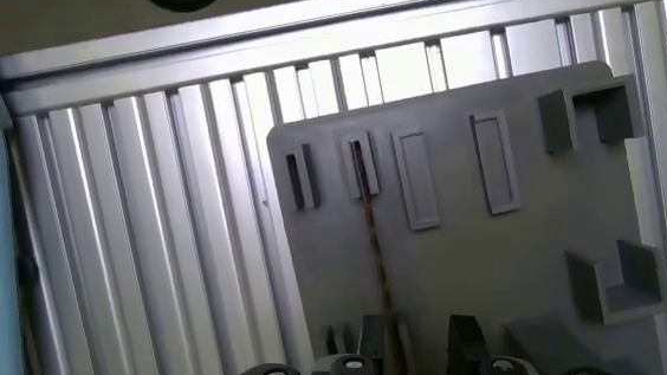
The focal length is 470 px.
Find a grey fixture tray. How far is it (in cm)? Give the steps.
Pixel: (500, 189)
Edges: (297, 278), (636, 221)
Size in pixels = √((636 - 297)² + (278 - 221)²) = 344 px
True size ≈ 20.4 cm
Distance = focal length × true size / size in pixels = 470 × 20.4 / 344 = 27.9 cm
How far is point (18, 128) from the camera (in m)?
0.276
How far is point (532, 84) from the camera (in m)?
0.269
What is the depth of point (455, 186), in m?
0.272
